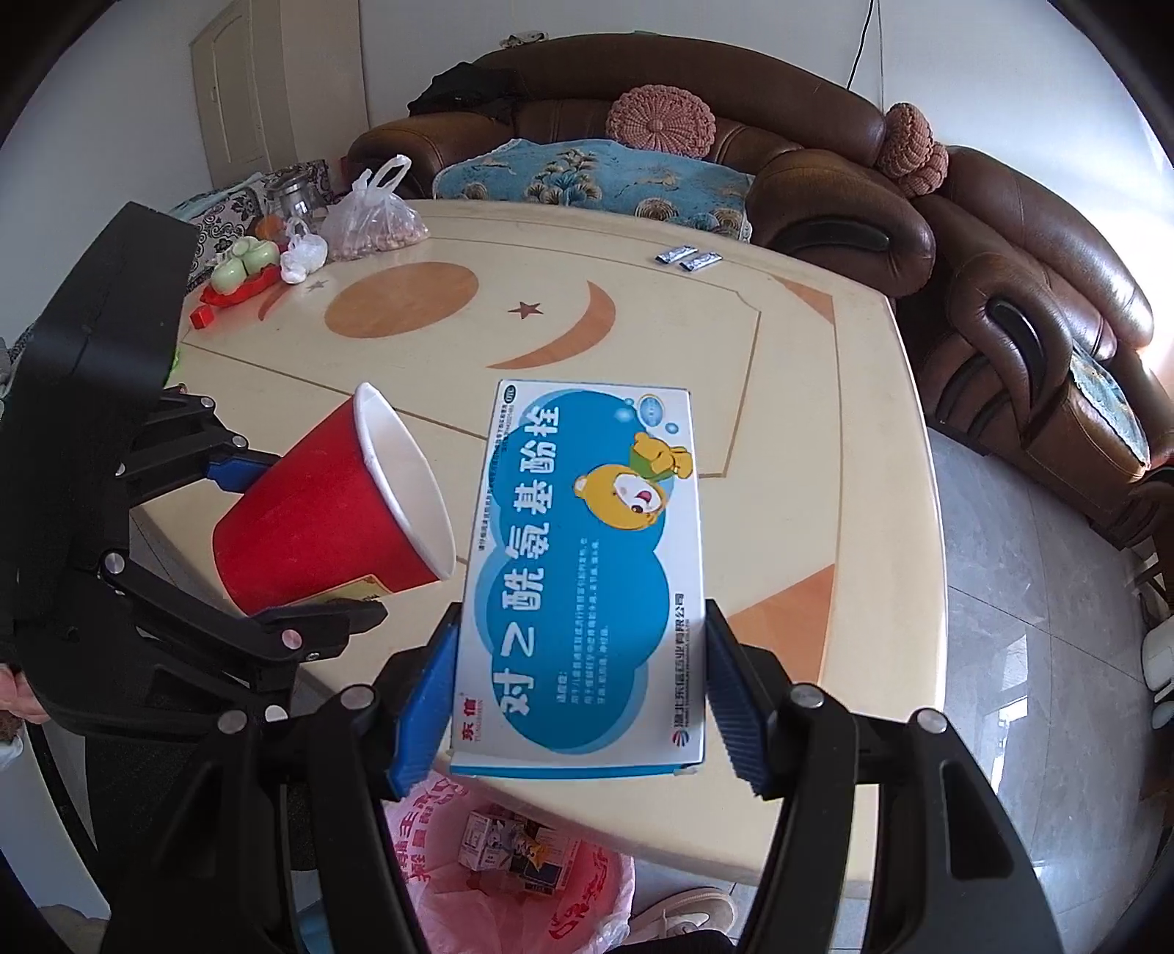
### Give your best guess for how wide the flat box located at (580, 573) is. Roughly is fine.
Around 6 cm, I'd say.

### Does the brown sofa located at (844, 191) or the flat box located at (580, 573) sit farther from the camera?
The brown sofa is further away.

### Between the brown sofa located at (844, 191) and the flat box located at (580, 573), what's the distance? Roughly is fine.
Around 111 cm.

